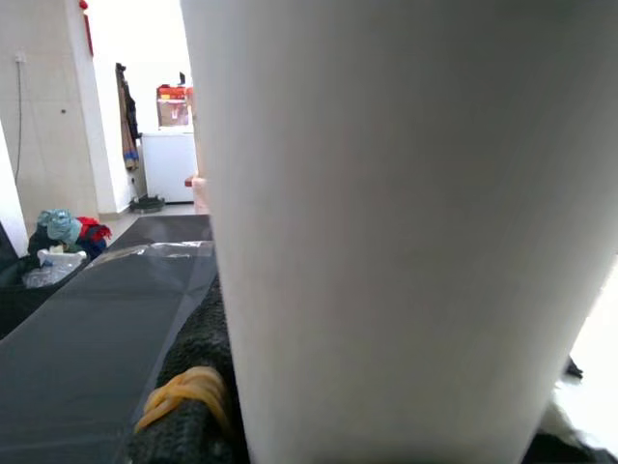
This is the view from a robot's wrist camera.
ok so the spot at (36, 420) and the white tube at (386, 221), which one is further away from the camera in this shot the spot at (36, 420)
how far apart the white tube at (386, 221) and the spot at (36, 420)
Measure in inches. About 12 inches.
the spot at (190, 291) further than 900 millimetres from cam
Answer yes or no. No
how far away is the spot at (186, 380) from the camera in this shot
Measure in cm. The camera is 6 centimetres from the spot at (186, 380).
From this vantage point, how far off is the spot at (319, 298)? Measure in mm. 50 millimetres, roughly.
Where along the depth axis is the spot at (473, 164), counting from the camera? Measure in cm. Maybe 4 centimetres.
